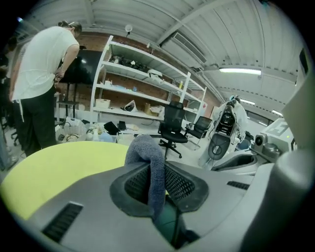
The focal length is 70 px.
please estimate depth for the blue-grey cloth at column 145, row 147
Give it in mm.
Roughly 93 millimetres.

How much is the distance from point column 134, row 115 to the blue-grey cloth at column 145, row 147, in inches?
Roughly 64.1 inches.

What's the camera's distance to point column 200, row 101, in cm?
Roughly 250.5 centimetres.

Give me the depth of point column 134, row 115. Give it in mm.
Roughly 1627 millimetres.

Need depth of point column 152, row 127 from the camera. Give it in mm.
Roughly 2396 millimetres.

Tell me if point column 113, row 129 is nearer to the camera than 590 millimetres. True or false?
False.

